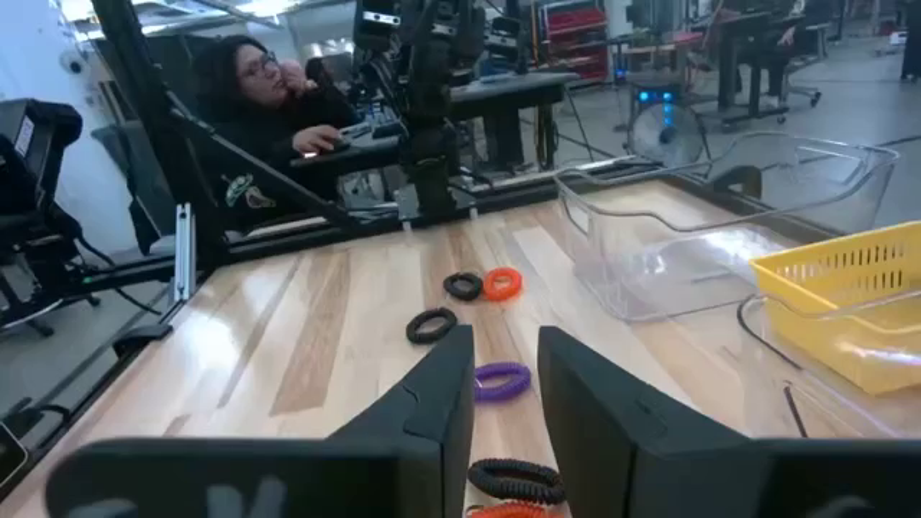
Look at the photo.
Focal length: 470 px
With col = 1 - int(2 * x / width), which index would the yellow basket at (858, 268) get, column 1 or column 0?
Column 0
Facing the lens head-on, would the yellow basket at (858, 268) be off to your left or right?
Left
